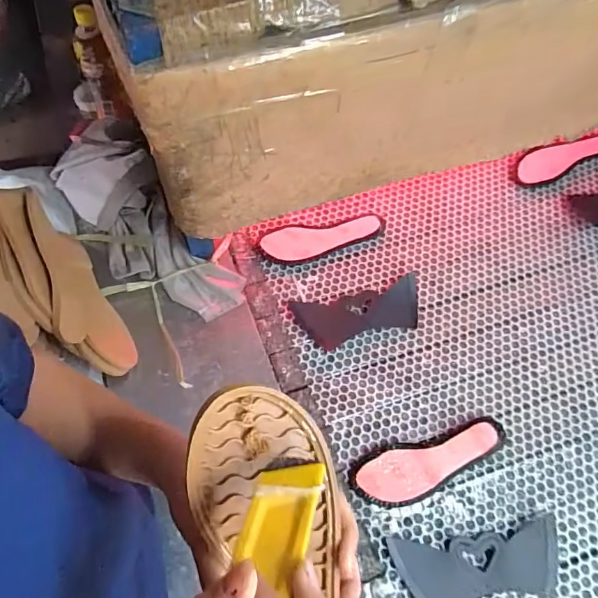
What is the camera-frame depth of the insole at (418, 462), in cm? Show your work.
Opposite edges: (352, 485), (504, 435)
True span across the line of sight: about 22.4 cm
Span in pixels = sqrt((504 - 352)^2 + (485 - 435)^2) = 160 px
Focal length: about 450 px
Depth = focal length * true span / span in pixels = 450 * 22.4 / 160 = 63.0 cm
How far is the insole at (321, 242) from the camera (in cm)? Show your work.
Opposite edges: (258, 247), (383, 229)
True span across the line of sight: about 22.5 cm
Span in pixels = sqrt((383 - 258)^2 + (247 - 229)^2) = 126 px
Depth = focal length * true span / span in pixels = 450 * 22.5 / 126 = 80.4 cm
